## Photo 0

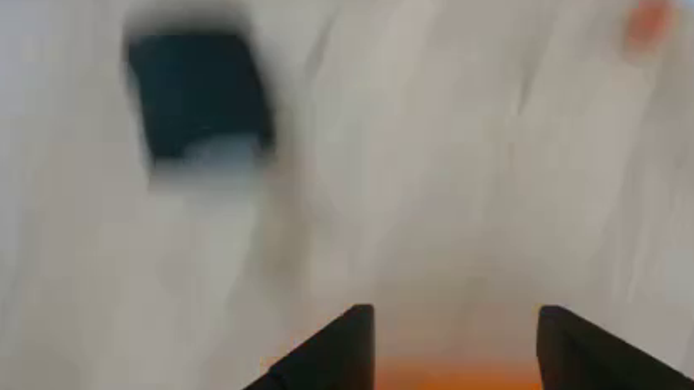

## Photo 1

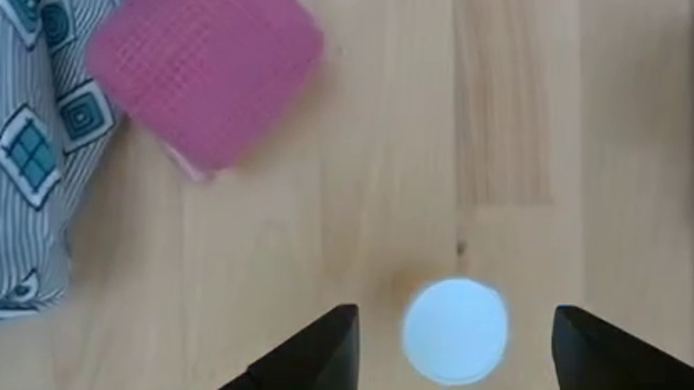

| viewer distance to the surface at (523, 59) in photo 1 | 19.2 centimetres |
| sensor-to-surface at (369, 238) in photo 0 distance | 22.9 centimetres |
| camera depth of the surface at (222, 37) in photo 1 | 14.8 centimetres |
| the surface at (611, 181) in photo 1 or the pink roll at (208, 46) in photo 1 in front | the pink roll at (208, 46) in photo 1 |
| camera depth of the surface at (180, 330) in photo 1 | 18.9 centimetres |
